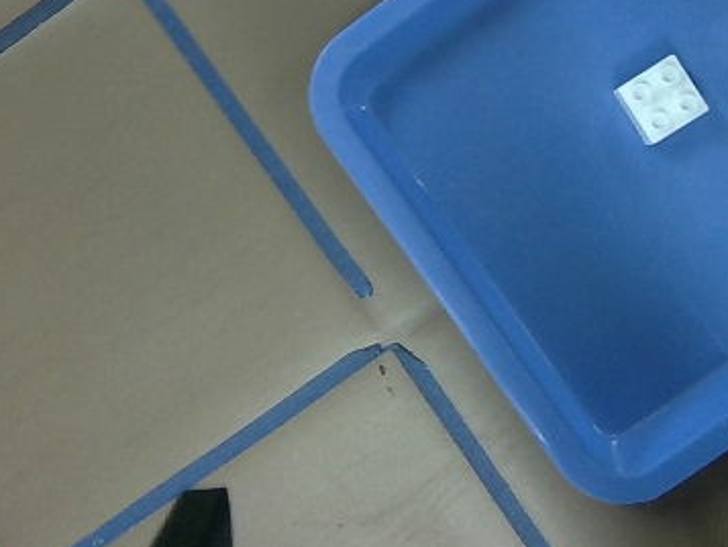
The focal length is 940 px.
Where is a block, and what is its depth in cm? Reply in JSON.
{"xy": [661, 101], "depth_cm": 47.8}
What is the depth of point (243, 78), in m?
0.499
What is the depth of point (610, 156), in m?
0.489
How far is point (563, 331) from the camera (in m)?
0.488
